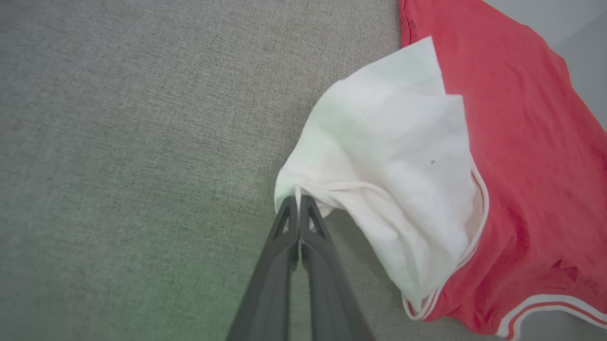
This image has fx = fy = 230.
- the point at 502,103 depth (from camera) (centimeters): 20.4
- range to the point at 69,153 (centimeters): 9.9
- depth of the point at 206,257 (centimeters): 10.9
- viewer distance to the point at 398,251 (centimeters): 10.1
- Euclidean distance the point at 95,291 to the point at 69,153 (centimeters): 6.2
